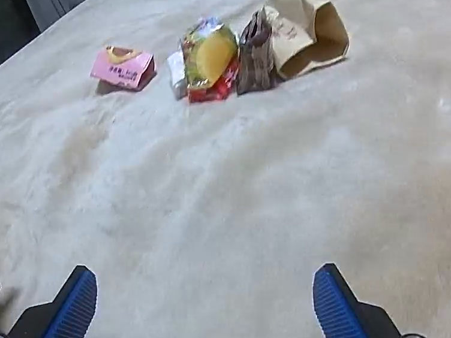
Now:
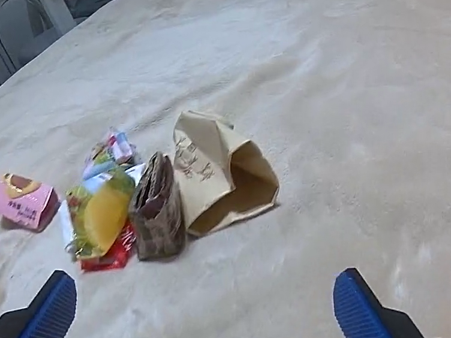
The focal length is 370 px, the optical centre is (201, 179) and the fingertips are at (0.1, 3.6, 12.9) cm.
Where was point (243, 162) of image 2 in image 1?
[321, 25]
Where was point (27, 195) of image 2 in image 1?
[128, 61]
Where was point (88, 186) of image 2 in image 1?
[200, 33]
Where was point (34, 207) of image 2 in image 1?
[135, 70]
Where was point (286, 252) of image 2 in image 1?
[358, 80]
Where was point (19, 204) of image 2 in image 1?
[120, 69]
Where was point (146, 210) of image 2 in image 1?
[254, 40]
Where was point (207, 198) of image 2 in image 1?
[293, 49]
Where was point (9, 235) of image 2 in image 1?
[107, 96]
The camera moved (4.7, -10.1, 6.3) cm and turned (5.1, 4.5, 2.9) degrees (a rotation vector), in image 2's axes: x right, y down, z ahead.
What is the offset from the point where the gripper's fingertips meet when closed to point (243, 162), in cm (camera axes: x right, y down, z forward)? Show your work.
Same point in image 1: (321, 25)
Lens distortion: too large to triangulate
Depth by eye ~ 23.0 cm
Right of the camera = (x - centre x) * depth / focal length = (243 - 201) * 23.0 / 370 = 2.6 cm
Down from the camera = (y - centre y) * depth / focal length = (162 - 179) * 23.0 / 370 = -1.1 cm
From the fingertips = (right, down, depth) - fingertips = (2.6, -1.1, 23.0) - (0.1, 3.6, 12.9) = (2.5, -4.7, 10.1) cm
Between the fingers? no
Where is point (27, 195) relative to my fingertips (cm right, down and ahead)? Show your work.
Same point in image 1: (128, 61)
Lens distortion: too large to triangulate
Depth by eye ~ 30.8 cm
Right of the camera ~ -15.7 cm
Down from the camera ~ 1.5 cm
From the fingertips = (right, down, depth) - fingertips = (-15.7, 1.5, 30.8) - (0.1, 3.6, 12.9) = (-15.8, -2.1, 17.9) cm
Between the fingers? no
